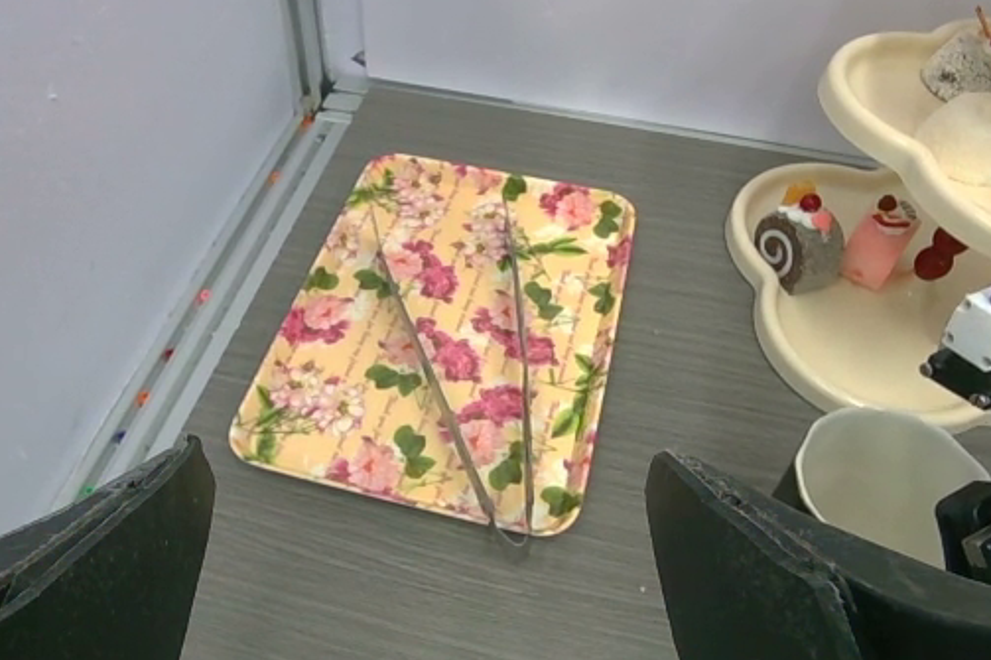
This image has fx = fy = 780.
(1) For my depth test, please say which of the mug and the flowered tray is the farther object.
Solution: The flowered tray
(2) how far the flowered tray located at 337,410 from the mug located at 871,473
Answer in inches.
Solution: 11.7 inches
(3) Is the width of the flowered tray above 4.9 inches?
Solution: Yes
